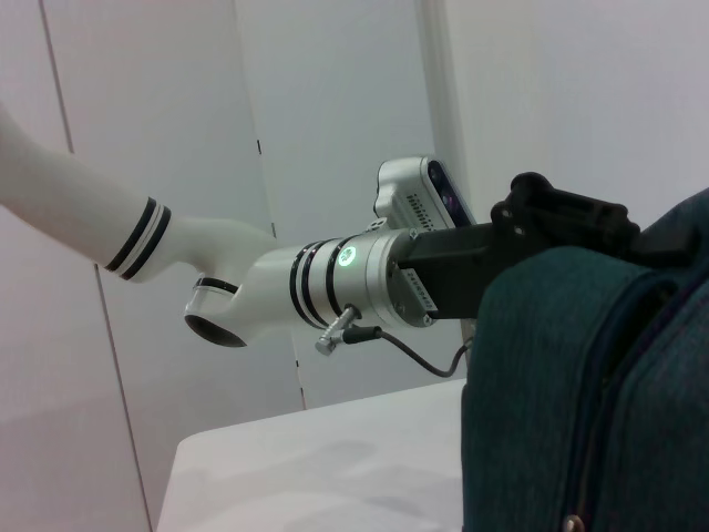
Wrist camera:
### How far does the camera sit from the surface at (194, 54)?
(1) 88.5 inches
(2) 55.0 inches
2

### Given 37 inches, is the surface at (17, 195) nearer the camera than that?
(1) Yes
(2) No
1

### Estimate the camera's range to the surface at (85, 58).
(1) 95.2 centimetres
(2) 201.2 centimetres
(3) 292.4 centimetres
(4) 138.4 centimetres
4

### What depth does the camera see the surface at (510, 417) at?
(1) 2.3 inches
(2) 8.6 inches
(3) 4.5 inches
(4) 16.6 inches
2

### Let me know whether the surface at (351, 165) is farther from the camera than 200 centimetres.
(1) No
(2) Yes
1

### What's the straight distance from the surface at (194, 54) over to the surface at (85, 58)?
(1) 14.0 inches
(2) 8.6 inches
2

